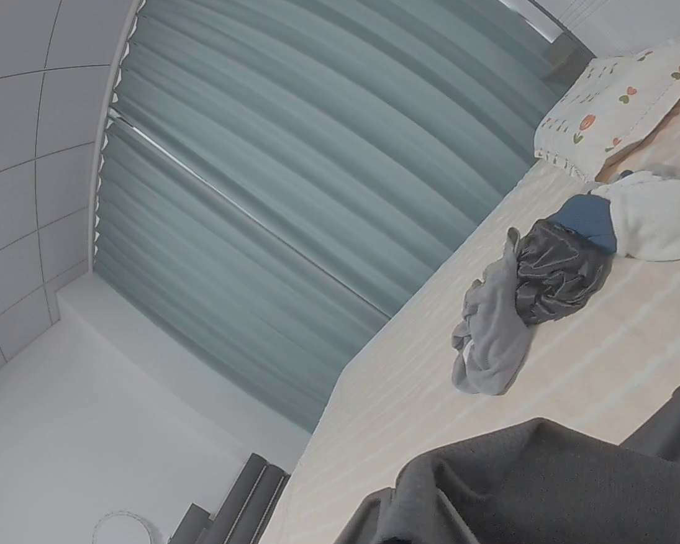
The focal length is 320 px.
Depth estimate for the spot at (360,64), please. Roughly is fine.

147 centimeters

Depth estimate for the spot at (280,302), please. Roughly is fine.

227 centimeters

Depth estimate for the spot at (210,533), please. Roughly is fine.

186 centimeters

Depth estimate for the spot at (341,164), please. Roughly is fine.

172 centimeters

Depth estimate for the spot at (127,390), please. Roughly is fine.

263 centimeters

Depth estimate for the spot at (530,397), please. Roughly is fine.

37 centimeters

